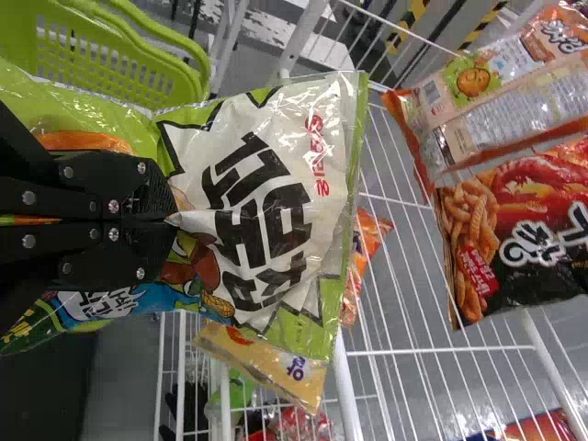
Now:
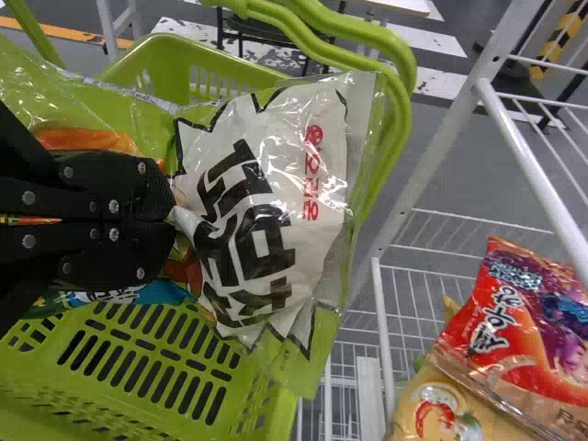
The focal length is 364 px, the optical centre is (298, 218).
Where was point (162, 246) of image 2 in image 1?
on the gripper
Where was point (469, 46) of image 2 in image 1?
[338, 10]
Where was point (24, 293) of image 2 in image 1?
on the gripper
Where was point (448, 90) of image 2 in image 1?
[315, 51]
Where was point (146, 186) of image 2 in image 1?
on the gripper
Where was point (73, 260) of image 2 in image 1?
on the gripper
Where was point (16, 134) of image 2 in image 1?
on the gripper
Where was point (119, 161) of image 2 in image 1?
on the gripper
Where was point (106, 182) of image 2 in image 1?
on the gripper
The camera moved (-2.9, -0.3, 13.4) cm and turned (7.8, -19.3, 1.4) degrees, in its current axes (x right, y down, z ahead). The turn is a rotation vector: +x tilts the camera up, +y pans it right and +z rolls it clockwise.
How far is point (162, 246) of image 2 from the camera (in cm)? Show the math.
Match in image 1: it moves with the camera, so can't triangulate
Estimated depth ≈ 15.9 cm
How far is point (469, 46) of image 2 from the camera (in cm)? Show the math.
Match in image 1: (338, 10)
Lens distortion: small
With the camera's turn undone = (338, 10) rotated by (-7.8, 19.3, -1.4) degrees = (460, 53)
Shift in x = 460 − 469 = -9 px, too small to triangulate
Estimated depth ≈ 279.7 cm
